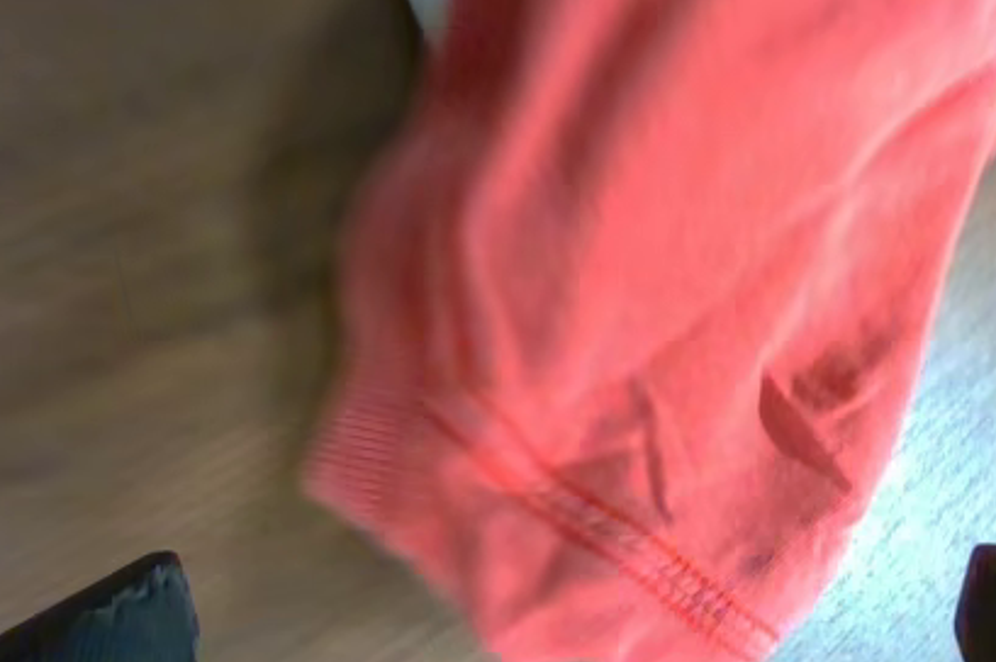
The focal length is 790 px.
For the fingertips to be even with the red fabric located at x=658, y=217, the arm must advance 70 millimeters.
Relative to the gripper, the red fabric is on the right.
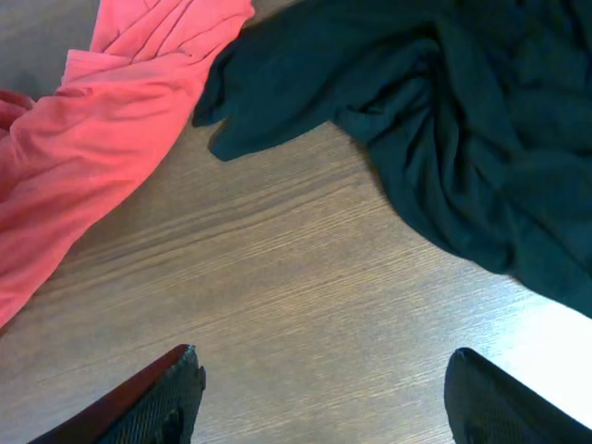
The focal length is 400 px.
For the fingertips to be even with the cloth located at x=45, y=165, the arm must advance 258 millimeters.
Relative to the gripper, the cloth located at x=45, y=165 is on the left.
